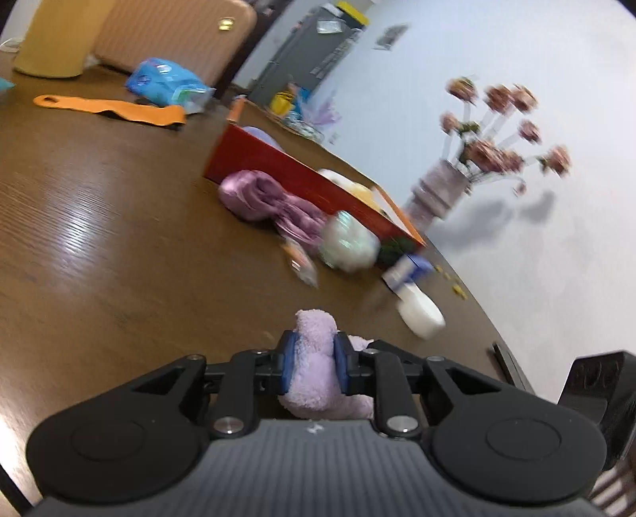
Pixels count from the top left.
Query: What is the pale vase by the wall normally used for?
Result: Holding flowers
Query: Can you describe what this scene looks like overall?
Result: A black gripper with blue pads is holding a soft, pale purple item above a dark brown tabletop. Beyond it are a red box with things in it, some purple fabric, small packages and a vase of dried pink flowers. A pale wall and a grey cabinet can be seen in the background.
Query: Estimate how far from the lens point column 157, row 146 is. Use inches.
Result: 11.7 in
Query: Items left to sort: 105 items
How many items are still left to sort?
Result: There are 105 items left to sort.
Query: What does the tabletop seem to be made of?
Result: It seems to be made of dark brown wood or a wood-look material.
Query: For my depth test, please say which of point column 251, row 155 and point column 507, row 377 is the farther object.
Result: point column 507, row 377
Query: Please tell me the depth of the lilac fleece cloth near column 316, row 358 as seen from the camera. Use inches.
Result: 5.2 in
